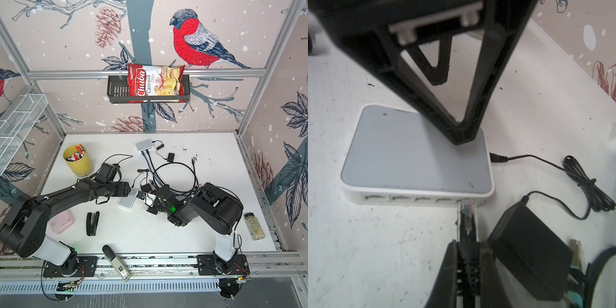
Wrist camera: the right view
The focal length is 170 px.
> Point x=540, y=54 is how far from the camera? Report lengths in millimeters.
~381 mm
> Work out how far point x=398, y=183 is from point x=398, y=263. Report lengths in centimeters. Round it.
~5 cm
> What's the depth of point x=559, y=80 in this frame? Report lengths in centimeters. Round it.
~34 cm
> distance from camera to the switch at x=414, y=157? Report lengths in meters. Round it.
~0.12 m
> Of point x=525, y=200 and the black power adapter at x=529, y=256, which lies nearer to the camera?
The black power adapter at x=529, y=256
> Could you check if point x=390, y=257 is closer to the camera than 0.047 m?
No
